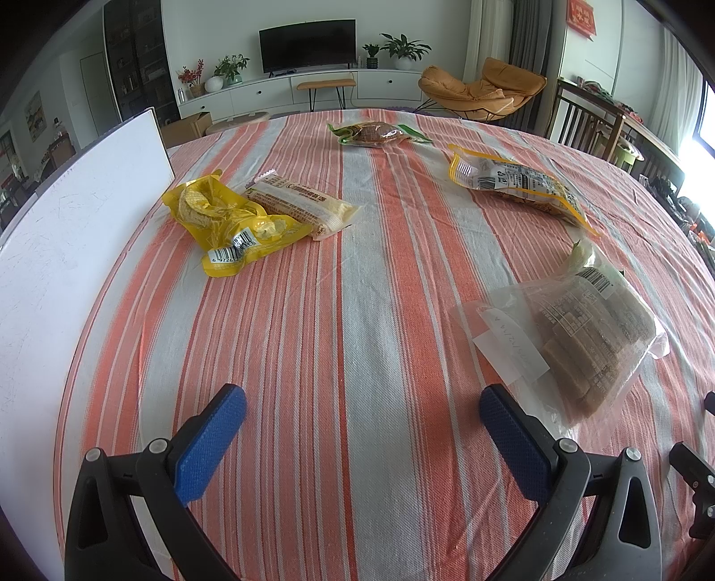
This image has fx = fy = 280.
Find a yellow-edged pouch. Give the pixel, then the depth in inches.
(514, 183), 7.3 in
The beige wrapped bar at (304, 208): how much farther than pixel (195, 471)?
4.1 in.
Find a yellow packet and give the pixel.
(228, 221)
